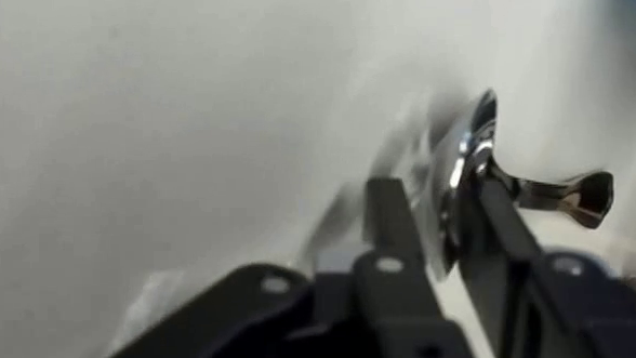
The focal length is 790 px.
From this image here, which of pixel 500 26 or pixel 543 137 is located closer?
pixel 500 26

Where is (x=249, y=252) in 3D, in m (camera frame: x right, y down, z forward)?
(-0.013, 0.014, 0.153)

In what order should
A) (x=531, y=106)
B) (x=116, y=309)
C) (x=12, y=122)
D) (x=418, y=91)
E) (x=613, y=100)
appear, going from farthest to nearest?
(x=613, y=100) → (x=531, y=106) → (x=418, y=91) → (x=116, y=309) → (x=12, y=122)

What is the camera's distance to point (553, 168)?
0.290 m

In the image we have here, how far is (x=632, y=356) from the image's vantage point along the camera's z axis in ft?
0.324

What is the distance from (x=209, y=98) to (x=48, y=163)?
32 millimetres

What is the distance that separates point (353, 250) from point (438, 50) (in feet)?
0.178

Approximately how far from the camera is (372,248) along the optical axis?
5.25 inches

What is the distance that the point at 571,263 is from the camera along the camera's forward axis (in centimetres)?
13.0

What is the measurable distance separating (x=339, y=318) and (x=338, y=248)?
0.174ft

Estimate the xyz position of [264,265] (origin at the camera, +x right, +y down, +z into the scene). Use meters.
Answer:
(-0.008, 0.013, 0.122)

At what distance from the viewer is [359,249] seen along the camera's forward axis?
0.183 meters

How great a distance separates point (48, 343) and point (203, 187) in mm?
36

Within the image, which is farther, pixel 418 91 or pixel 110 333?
pixel 418 91

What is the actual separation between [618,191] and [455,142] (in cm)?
21.1

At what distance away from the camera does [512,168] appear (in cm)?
25.8

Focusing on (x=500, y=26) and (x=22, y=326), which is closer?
(x=22, y=326)

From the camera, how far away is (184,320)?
110 millimetres

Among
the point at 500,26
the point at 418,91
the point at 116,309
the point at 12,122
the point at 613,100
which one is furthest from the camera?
the point at 613,100

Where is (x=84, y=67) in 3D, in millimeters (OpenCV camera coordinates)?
(-33, -16, 110)

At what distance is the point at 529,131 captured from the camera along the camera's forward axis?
0.859ft

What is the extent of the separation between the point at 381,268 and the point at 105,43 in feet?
0.179

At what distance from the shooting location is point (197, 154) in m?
0.134
